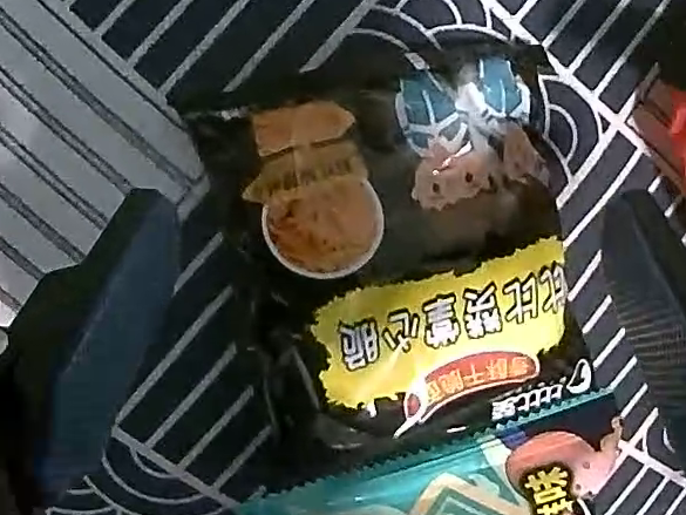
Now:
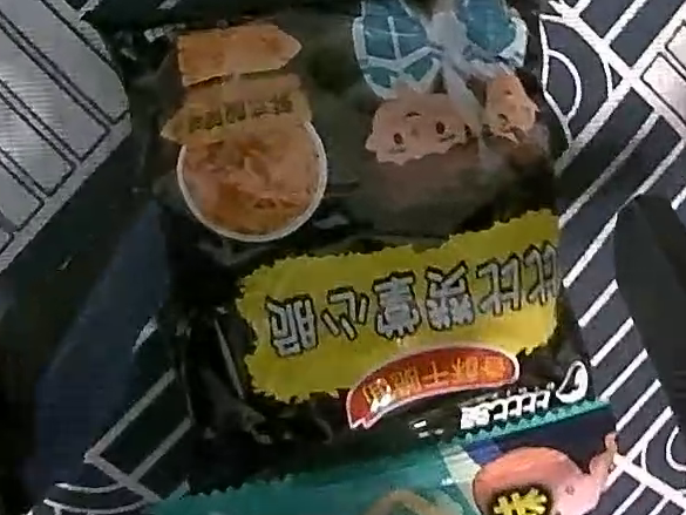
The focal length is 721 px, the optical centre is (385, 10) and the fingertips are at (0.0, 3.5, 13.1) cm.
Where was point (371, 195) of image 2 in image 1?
[419, 234]
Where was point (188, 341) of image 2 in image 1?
[269, 364]
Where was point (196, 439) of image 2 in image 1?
[274, 447]
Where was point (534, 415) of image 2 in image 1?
[551, 405]
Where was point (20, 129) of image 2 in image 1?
[111, 192]
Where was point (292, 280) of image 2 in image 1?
[360, 307]
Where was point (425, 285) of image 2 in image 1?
[463, 303]
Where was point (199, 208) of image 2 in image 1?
[282, 254]
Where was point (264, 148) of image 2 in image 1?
[333, 202]
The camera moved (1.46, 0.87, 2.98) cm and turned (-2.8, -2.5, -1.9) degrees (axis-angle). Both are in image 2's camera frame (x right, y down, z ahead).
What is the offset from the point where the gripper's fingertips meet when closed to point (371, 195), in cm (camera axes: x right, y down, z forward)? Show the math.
Same point in image 1: (419, 234)
Lens distortion: small
Corrected for the turn = (419, 234) rotated by (2.8, 2.5, 1.9) degrees = (443, 198)
Disparity in x = 443 - 371 = 72 px
Pixels from centre = 443 - 385 = 58 px
Depth = (focal length * move right - pixels from centre * move ahead) / disparity = (721 * 1.46 - 58 * 2.98) / 72 = (1052.66 - 172.84) / 72 = 879.82 / 72 = 12.2 cm
Right of the camera = (x - centre x) * depth / focal length = (371 - 385) * 12.2 / 721 = -0.2 cm
Down from the camera = (y - centre y) * depth / focal length = (195 - 10) * 12.2 / 721 = 3.1 cm
Offset = (right, down, depth) - fingertips = (-0.2, 3.1, 12.2) - (0.0, 3.5, 13.1) = (-0.2, -0.4, -0.9) cm
Between the fingers? yes
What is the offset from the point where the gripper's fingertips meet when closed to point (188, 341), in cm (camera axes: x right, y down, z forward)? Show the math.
Same point in image 1: (269, 364)
Lens distortion: large, but it mostly cancels out here
Corrected for the turn = (269, 364) rotated by (2.8, 2.5, 1.9) degrees = (293, 316)
Disparity in x = 293 - 188 = 105 px
Pixels from centre = 293 - 385 = -92 px
Depth = (focal length * move right - pixels from centre * move ahead) / disparity = (721 * 1.46 - (-92) * 2.98) / 105 = (1052.66 - (-274.16)) / 105 = 1326.82 / 105 = 12.6 cm
Right of the camera ~ -3.8 cm
Down from the camera ~ 6.5 cm
Offset = (right, down, depth) - fingertips = (-3.8, 6.5, 12.6) - (0.0, 3.5, 13.1) = (-3.8, 3.0, -0.5) cm
Between the fingers? no
